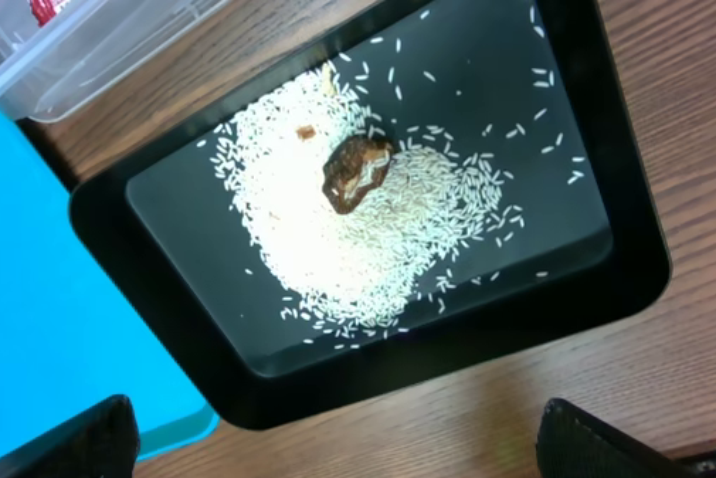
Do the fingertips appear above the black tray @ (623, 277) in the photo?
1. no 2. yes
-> 1.
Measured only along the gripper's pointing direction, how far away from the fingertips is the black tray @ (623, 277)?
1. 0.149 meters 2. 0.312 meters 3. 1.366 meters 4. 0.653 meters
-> 1.
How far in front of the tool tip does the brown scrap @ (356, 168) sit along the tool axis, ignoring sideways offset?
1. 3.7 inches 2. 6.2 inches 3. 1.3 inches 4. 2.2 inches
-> 2.
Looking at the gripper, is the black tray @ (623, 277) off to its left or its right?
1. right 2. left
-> 1.
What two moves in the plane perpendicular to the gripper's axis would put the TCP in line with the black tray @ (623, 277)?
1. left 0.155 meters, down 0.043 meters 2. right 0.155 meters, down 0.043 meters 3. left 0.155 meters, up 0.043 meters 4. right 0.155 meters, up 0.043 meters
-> 2.
